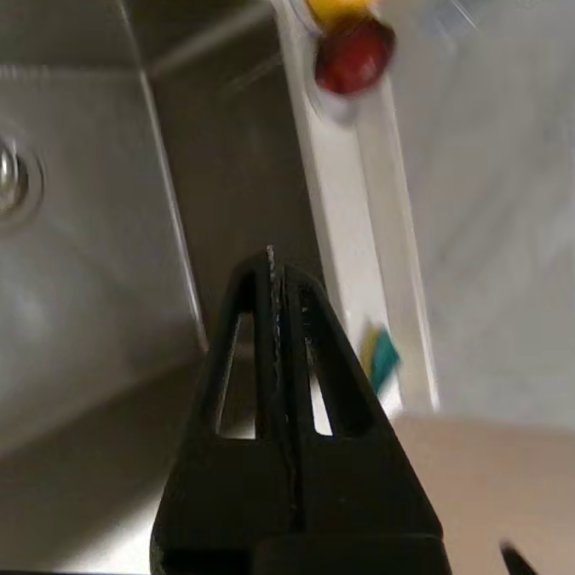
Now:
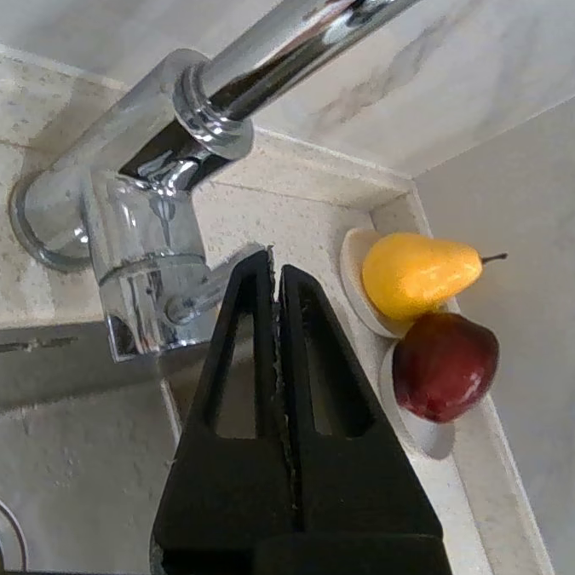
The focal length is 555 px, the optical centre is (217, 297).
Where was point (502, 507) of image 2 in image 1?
[382, 172]
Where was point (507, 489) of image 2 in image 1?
[387, 158]
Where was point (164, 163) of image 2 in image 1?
out of view
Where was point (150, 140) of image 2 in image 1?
out of view
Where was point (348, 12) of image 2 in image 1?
out of view
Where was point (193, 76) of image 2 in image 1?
out of view
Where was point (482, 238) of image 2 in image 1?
out of view
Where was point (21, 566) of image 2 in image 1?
[39, 180]
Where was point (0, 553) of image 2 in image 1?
[24, 168]
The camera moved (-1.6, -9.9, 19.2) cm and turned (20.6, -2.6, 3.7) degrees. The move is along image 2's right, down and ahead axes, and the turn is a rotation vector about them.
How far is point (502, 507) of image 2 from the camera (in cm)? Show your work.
Match in image 1: (382, 172)
Lens distortion: small
With the camera's turn undone = (382, 172) rotated by (-20.6, 2.6, -3.7) degrees = (405, 362)
Disparity in y = 362 - 507 = -145 px
Pixels from centre = 362 - 297 = 65 px
Depth = (focal length * move down - pixels from centre * move ahead) / disparity = (555 * (-9.9) - 65 * 19.2) / (-145) = (-5494.5 - 1248) / (-145) = -6742.5 / (-145) = 46.5 cm
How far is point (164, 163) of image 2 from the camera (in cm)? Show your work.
Match in image 1: out of view, so can't triangulate
Depth ~ 21.7 cm
